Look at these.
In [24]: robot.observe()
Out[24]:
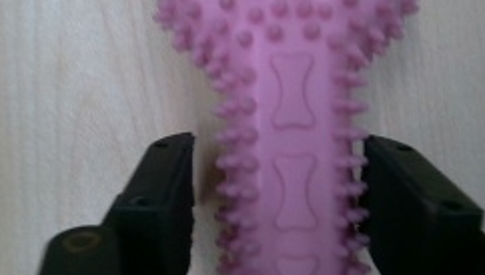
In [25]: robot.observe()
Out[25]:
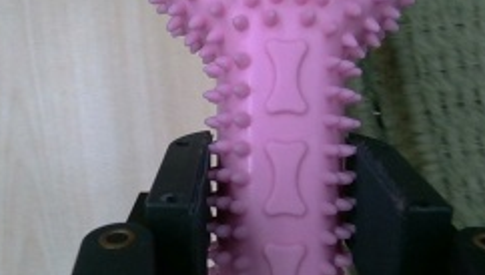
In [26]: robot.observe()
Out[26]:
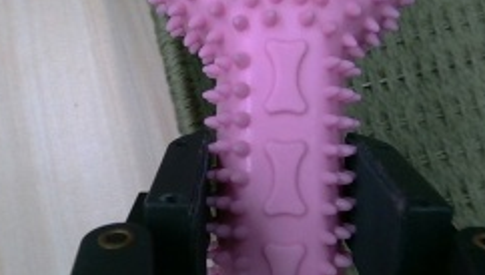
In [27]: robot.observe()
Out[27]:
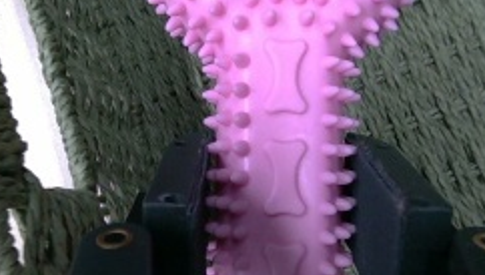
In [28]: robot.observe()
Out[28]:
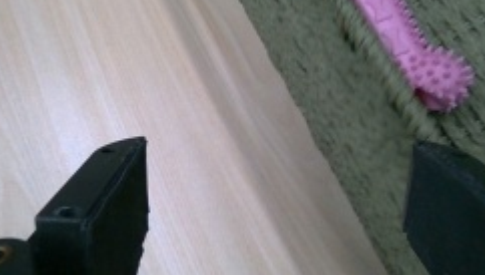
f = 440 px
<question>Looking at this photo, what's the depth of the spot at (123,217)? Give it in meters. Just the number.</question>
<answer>0.081</answer>
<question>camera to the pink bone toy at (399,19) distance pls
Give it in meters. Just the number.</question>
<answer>0.223</answer>
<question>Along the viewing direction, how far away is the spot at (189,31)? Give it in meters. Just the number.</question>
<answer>0.270</answer>
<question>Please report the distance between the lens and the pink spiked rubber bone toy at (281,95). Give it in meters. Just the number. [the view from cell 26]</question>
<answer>0.077</answer>
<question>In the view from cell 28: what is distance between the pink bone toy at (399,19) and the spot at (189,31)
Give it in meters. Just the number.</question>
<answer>0.123</answer>
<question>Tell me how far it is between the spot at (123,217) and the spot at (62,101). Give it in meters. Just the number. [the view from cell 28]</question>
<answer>0.210</answer>
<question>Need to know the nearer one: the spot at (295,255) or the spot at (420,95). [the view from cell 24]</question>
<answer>spot at (295,255)</answer>
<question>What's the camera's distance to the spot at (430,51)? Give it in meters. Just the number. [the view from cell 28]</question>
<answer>0.217</answer>
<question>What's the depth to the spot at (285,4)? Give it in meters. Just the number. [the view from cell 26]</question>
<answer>0.078</answer>
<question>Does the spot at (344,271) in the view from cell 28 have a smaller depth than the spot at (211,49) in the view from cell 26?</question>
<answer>no</answer>
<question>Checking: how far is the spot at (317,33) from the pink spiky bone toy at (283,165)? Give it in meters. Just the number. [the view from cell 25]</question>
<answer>0.024</answer>
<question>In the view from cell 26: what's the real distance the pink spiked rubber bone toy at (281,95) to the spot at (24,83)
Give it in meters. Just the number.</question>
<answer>0.244</answer>
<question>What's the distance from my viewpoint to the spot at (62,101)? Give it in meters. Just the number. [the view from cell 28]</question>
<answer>0.268</answer>
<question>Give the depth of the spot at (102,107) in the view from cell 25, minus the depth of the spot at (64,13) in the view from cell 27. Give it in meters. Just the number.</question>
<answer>0.092</answer>
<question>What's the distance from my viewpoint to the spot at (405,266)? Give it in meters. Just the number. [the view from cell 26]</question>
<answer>0.069</answer>
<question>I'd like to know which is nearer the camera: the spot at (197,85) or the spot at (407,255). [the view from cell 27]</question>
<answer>spot at (407,255)</answer>
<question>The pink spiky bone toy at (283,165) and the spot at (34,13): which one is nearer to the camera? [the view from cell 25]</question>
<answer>pink spiky bone toy at (283,165)</answer>
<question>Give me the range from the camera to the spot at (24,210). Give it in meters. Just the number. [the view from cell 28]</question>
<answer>0.251</answer>
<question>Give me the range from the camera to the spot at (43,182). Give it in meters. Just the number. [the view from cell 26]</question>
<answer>0.263</answer>
